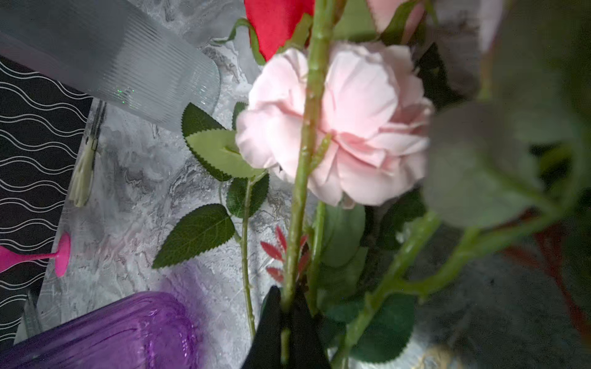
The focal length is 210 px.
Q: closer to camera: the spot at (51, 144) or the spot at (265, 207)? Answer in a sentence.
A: Out of the spot at (51, 144) and the spot at (265, 207), closest to the camera is the spot at (265, 207).
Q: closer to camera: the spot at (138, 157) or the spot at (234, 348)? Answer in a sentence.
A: Out of the spot at (138, 157) and the spot at (234, 348), closest to the camera is the spot at (234, 348).
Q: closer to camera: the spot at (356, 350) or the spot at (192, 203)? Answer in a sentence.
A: Out of the spot at (356, 350) and the spot at (192, 203), closest to the camera is the spot at (356, 350).
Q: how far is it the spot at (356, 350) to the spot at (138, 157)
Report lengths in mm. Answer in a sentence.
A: The 3D distance between the spot at (356, 350) and the spot at (138, 157) comes to 320 millimeters.
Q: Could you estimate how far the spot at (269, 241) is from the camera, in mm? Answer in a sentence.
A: The camera sees the spot at (269, 241) at a depth of 157 millimeters.
